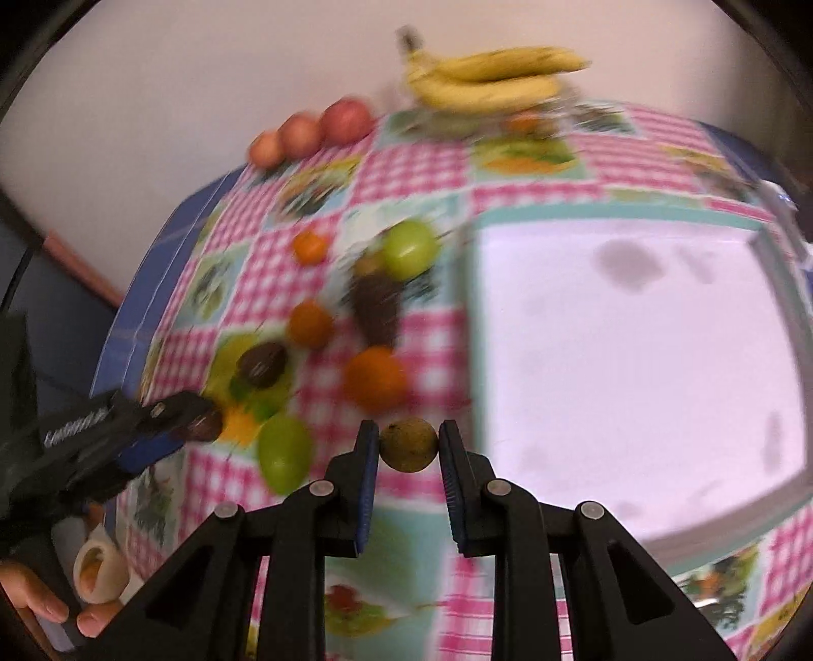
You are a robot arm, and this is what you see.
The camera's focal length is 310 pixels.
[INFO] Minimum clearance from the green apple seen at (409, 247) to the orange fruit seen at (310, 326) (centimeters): 5
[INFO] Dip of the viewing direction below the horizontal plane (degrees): 58
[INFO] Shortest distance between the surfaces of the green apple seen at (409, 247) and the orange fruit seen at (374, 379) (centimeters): 6
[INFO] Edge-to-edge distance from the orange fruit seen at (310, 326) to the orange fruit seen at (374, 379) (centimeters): 4
